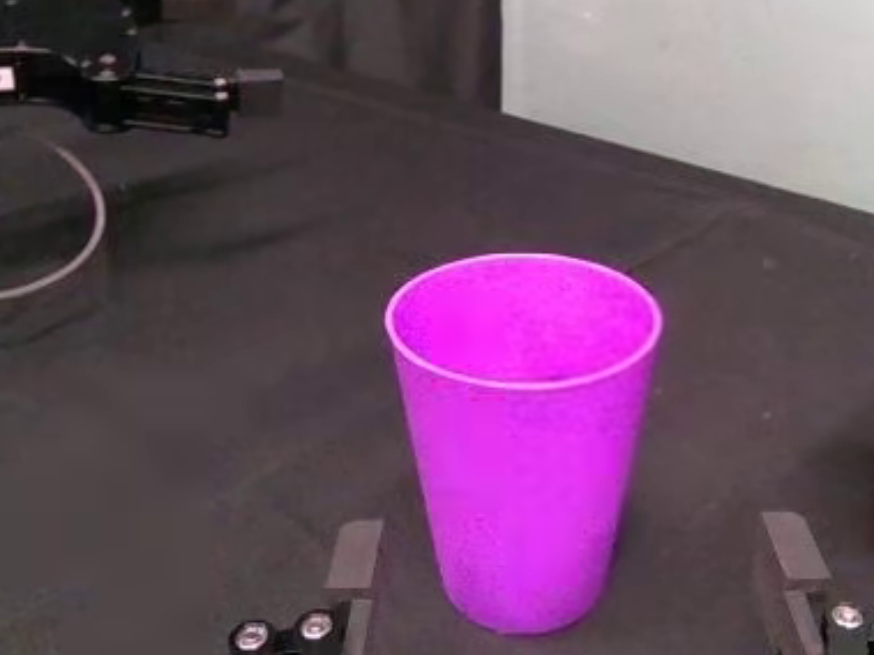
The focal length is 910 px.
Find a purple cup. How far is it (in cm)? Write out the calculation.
Position in the image: (522, 351)
Edge pixels: (509, 254), (587, 613)
Span in the image = √((587 - 509)² + (613 - 254)²) = 367 px
Real span ≈ 9.4 cm
Distance from the camera = focal length · real span / span in the image = 910 · 9.4 / 367 = 23.3 cm
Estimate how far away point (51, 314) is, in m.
0.378
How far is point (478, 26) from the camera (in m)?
0.936
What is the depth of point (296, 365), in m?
0.342
